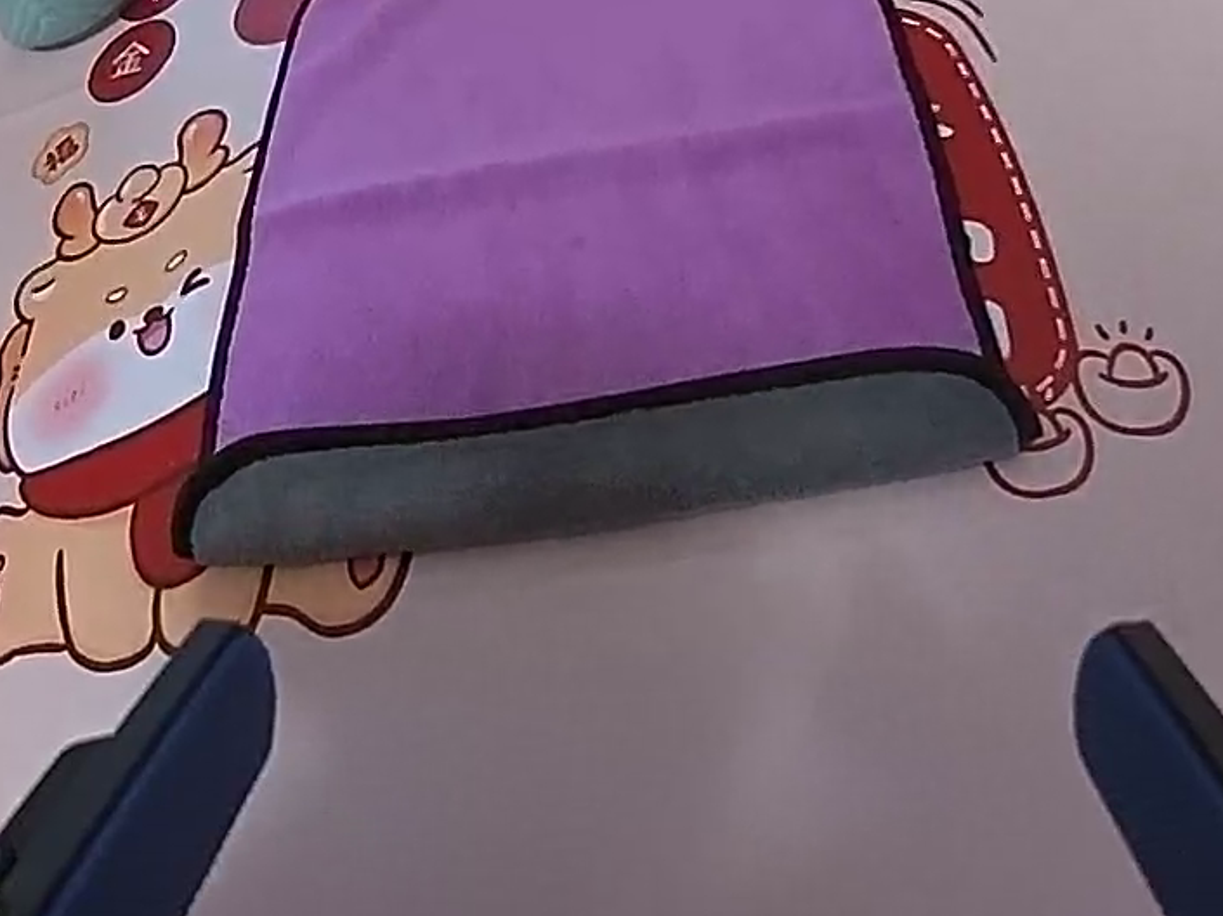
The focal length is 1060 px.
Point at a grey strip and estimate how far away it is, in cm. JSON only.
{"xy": [602, 486], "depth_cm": 34.0}
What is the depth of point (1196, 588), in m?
0.308
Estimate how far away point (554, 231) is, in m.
0.409
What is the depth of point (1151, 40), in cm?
43.8
